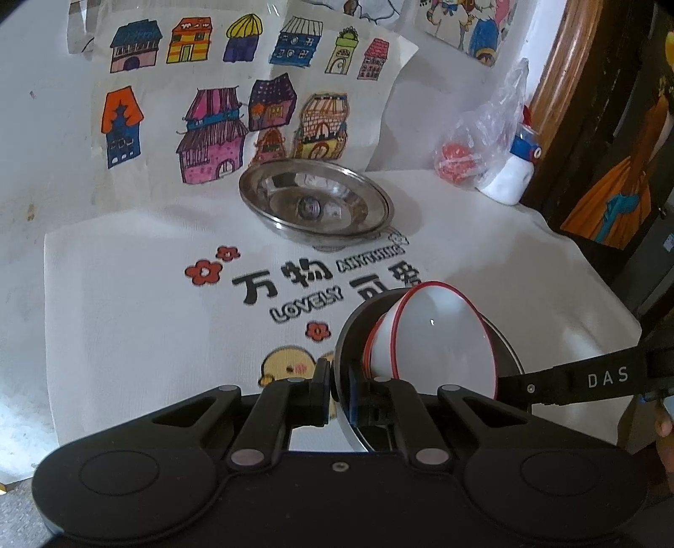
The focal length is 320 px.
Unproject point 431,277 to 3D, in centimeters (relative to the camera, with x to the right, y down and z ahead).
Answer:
(9.4, -1.4, 31.3)

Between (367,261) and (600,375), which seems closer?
(600,375)

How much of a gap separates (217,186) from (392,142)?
0.910 ft

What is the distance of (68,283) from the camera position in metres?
0.195

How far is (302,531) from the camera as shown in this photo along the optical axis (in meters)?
0.040

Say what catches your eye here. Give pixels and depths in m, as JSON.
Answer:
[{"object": "steel plate", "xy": [350, 337], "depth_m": 0.153}]

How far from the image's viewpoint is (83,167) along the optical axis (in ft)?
0.697

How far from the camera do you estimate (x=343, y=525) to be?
0.042 meters

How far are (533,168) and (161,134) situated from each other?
58.6cm

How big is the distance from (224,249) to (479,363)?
22.5 centimetres

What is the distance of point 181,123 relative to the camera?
255mm

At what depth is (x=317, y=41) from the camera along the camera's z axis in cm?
26.8

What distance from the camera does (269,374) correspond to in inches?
7.82

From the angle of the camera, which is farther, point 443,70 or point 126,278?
point 443,70

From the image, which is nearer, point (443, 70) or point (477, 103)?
point (443, 70)

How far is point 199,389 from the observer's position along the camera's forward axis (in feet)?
0.582

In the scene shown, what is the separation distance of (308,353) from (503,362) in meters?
0.134

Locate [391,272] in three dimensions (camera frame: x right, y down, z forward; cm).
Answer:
(5.0, -1.8, 30.2)
